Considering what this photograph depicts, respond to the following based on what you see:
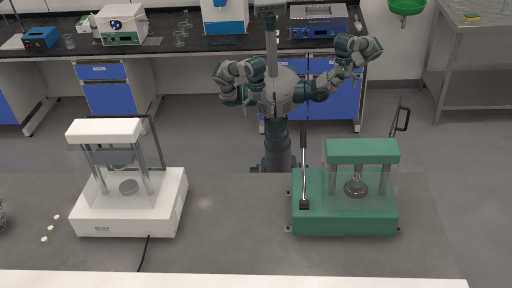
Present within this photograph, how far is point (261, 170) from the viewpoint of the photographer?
2654 millimetres

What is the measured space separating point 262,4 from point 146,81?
2.187 meters

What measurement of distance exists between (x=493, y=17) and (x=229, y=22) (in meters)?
1.925

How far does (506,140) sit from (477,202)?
79.4 cm

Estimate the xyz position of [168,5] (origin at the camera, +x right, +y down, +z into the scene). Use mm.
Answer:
(-763, -1208, 3610)

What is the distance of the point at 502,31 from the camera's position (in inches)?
114.67

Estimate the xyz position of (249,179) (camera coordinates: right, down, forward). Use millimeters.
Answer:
(-31, 168, 1954)

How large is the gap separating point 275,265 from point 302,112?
1.912 meters

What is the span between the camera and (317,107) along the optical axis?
3.289 metres

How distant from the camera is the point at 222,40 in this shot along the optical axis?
3094mm

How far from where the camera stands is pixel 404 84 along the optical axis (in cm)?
394.2

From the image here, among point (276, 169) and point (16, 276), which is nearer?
point (16, 276)

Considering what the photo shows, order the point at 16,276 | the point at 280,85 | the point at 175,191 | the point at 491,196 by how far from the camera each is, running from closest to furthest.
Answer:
the point at 16,276 < the point at 175,191 < the point at 280,85 < the point at 491,196

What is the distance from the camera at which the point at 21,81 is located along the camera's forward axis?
11.950 ft

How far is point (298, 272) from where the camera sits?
5.096ft

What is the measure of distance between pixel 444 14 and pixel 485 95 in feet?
2.641

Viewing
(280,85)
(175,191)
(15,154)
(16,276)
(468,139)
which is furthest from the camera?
(15,154)

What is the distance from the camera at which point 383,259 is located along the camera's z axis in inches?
61.84

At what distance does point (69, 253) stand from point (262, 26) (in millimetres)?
2240

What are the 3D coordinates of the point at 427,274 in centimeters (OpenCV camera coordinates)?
(62.6, 47.6, 151.0)

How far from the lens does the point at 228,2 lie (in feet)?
9.859

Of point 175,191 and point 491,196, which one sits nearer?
point 175,191

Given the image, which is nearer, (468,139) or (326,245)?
(326,245)
